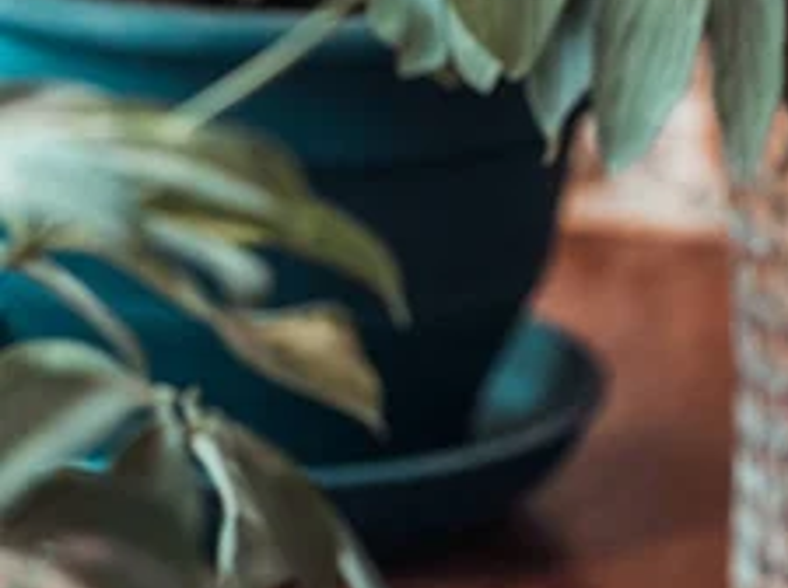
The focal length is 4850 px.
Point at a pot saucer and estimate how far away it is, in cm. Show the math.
Location: (485, 453)
Endpoints: (358, 533), (597, 362)
Apparent size = sqrt((597 - 358)^2 + (533 - 362)^2) = 294 px
Real size: about 9.5 cm
Depth = focal length * real size / apparent size = 4850 * 9.5 / 294 = 156.7 cm
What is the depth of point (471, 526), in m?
1.58
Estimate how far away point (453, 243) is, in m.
1.52
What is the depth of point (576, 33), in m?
1.35
